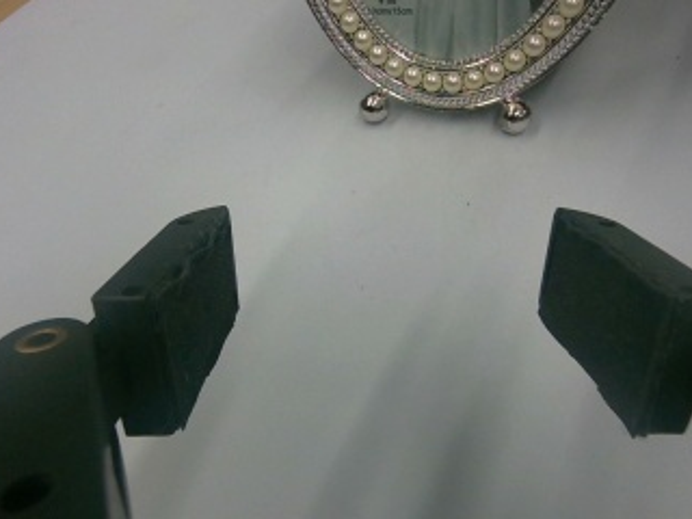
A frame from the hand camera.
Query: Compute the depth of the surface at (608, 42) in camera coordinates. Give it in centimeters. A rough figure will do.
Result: 20
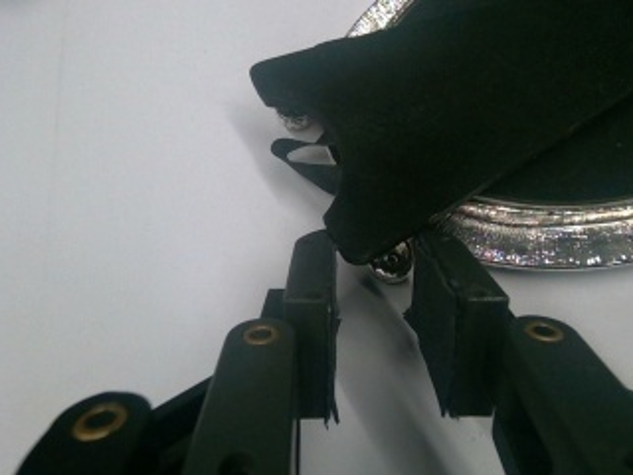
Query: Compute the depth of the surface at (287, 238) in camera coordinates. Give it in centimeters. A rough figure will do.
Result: 12
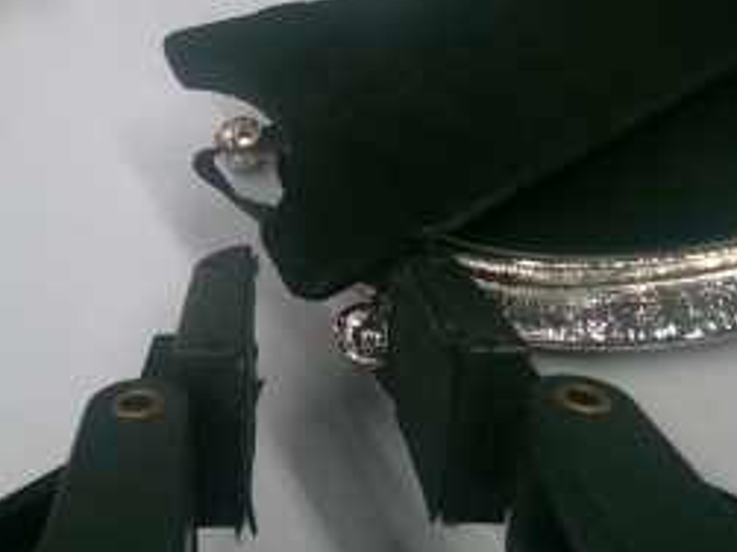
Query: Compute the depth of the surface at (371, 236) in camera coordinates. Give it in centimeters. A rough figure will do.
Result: 9
